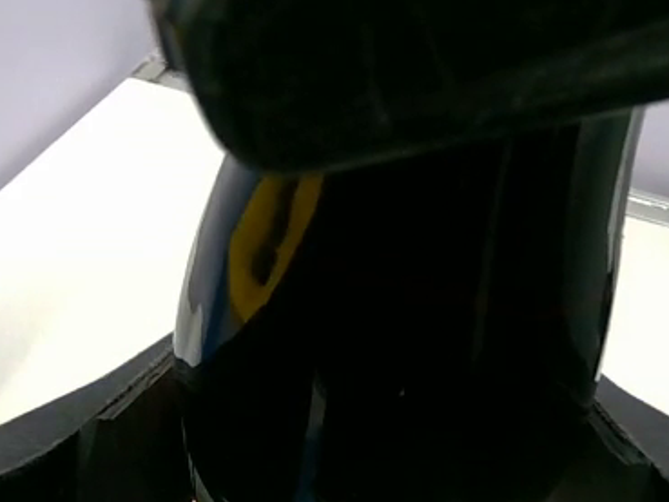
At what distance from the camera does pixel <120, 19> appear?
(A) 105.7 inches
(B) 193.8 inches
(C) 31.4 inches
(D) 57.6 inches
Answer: (C) 31.4 inches
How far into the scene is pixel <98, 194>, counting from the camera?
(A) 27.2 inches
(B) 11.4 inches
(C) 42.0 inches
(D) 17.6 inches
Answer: (A) 27.2 inches
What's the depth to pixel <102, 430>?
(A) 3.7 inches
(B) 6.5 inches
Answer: (A) 3.7 inches
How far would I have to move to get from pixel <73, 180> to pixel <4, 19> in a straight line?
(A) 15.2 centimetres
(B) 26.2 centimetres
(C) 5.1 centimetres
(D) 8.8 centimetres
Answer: (A) 15.2 centimetres
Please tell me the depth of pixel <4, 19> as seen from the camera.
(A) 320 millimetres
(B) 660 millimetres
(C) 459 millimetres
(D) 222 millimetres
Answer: (B) 660 millimetres
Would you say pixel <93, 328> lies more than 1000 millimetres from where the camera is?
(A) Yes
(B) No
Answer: (B) No
